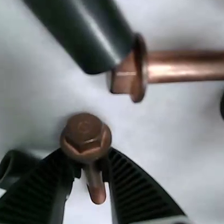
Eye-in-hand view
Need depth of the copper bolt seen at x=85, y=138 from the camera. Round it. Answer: Its depth is about 10 centimeters.
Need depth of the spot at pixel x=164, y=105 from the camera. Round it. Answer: Its depth is about 10 centimeters.
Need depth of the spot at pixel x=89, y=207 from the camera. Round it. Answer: Its depth is about 17 centimeters.
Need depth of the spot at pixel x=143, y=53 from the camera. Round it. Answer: Its depth is about 7 centimeters.
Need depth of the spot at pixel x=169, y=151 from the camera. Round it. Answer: Its depth is about 12 centimeters.
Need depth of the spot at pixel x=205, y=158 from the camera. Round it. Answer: Its depth is about 13 centimeters.
